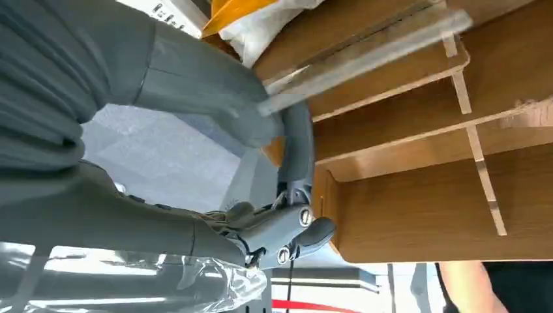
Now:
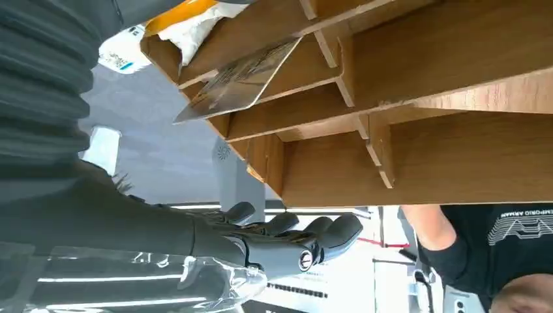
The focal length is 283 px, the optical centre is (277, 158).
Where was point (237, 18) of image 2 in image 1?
[317, 11]
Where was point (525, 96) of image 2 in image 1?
out of view
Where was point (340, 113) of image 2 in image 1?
[450, 123]
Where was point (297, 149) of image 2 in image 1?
[357, 190]
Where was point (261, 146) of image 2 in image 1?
[316, 184]
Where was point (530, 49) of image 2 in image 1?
out of view
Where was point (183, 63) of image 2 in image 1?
[241, 66]
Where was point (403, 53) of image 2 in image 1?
[538, 47]
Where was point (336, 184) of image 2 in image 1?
[416, 231]
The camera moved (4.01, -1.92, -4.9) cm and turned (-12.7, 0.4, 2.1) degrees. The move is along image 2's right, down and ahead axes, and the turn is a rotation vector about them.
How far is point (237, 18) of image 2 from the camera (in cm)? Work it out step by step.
In image 1: (317, 11)
Lens distortion: small
Without the rotation = (317, 11) rotated by (12.7, -0.4, -2.1) degrees = (314, -82)
Disparity in y = -82 - 18 = -100 px
Pixels from centre = -82 - 158 = -240 px
Depth = (focal length × move down - pixels from centre × move ahead) / disparity = (283 × (-1.92) - (-240) × (-4.9)) / (-100) = (-543.36 - 1176) / (-100) = -1719.36 / (-100) = 17.2 cm
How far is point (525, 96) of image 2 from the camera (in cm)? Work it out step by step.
In image 1: out of view, so can't triangulate
Estimated depth ≈ 15.2 cm
